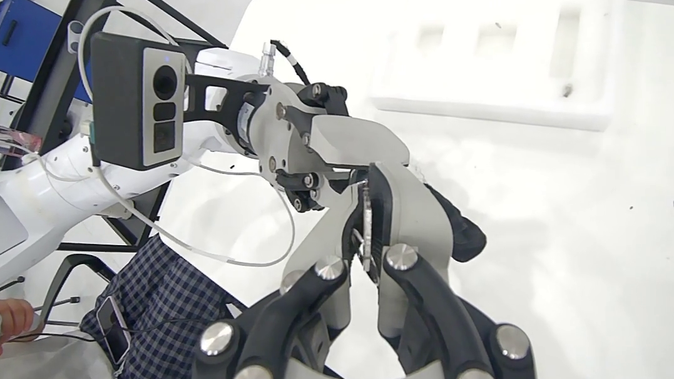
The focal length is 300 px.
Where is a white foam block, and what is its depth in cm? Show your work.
Location: (523, 44)
Edge pixels: (394, 25), (620, 48)
Size in pixels = sqrt((620 - 394)^2 + (48 - 25)^2) = 227 px
True size ≈ 29.8 cm
Distance from the camera = focal length * true size / size in pixels = 300 * 29.8 / 227 = 39.4 cm
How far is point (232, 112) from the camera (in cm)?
24.5
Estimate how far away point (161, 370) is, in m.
0.60
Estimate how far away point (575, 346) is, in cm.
31.5
